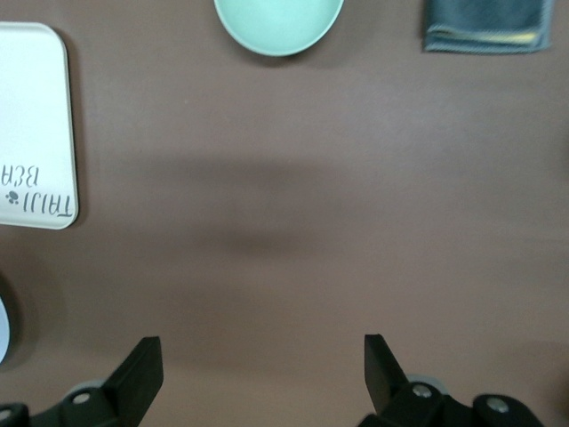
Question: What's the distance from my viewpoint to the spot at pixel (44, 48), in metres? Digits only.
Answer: 0.436

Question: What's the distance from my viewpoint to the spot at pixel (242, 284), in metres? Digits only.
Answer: 0.470

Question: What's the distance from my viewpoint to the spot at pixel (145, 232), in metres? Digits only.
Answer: 0.476

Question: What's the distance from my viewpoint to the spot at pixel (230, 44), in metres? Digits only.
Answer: 0.407

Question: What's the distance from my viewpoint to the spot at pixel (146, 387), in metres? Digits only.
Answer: 0.131

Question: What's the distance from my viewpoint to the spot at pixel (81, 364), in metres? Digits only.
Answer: 0.540

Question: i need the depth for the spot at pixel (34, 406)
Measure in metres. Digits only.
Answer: 0.571

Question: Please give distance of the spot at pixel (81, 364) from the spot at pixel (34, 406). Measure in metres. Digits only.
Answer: 0.132

